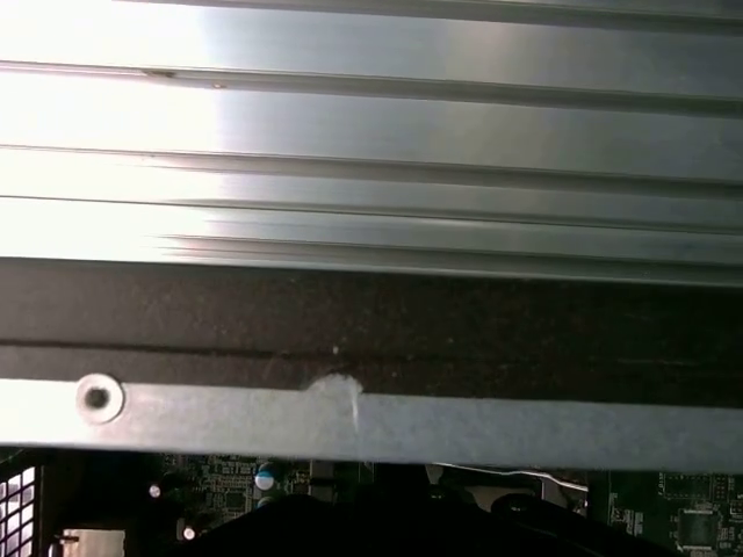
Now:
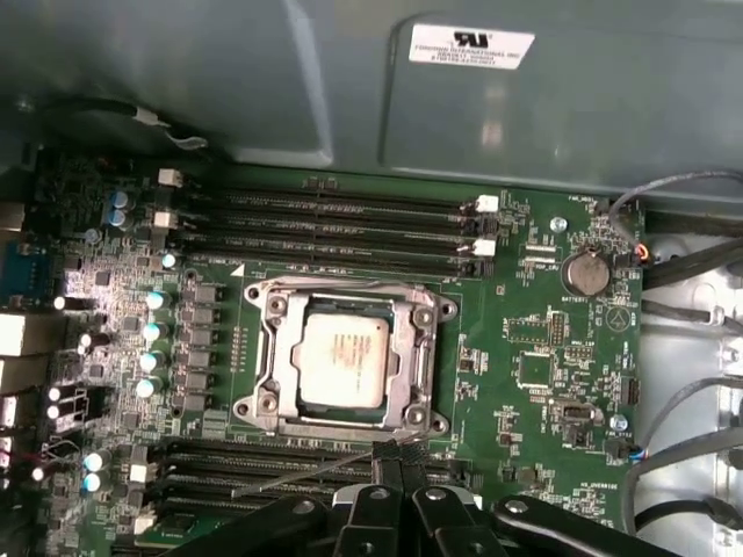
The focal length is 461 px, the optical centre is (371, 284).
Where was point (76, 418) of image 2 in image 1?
out of view
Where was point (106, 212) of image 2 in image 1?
hidden
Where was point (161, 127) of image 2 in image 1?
hidden
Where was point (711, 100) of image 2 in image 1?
out of view
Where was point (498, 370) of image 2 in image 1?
[655, 531]
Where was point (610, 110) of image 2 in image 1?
out of view
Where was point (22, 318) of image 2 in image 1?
[123, 533]
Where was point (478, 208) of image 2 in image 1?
hidden
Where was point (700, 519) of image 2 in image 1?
out of view
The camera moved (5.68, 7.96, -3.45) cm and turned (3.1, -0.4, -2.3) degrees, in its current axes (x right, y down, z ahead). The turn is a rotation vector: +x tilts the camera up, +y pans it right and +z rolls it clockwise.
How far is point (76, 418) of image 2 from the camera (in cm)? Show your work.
In image 1: out of view, so can't triangulate
Depth by eye ≈ 20.8 cm
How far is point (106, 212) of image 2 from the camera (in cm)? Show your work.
In image 1: hidden, so can't triangulate
Depth by eye ≈ 22.5 cm
